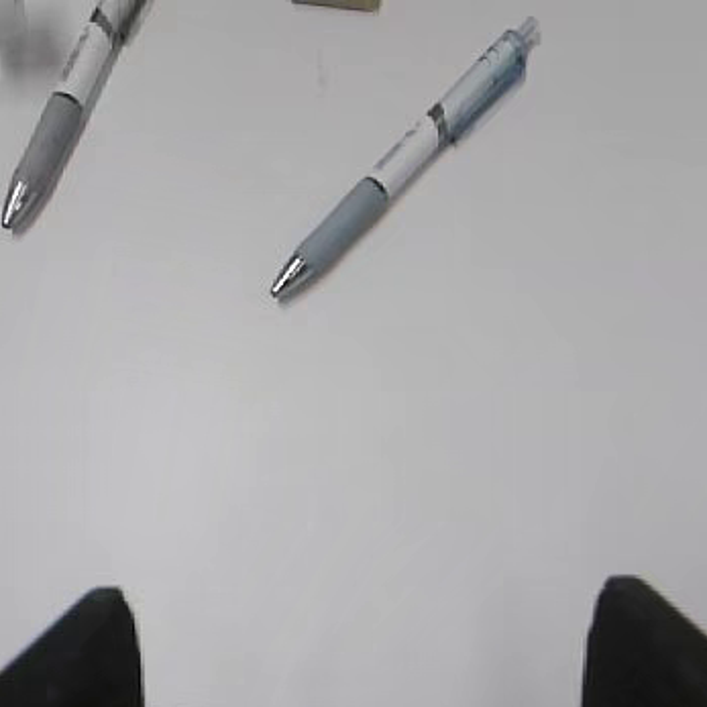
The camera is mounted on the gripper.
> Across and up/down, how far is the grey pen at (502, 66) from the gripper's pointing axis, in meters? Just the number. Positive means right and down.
(0.05, -0.05)
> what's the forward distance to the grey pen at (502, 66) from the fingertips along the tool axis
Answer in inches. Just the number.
11
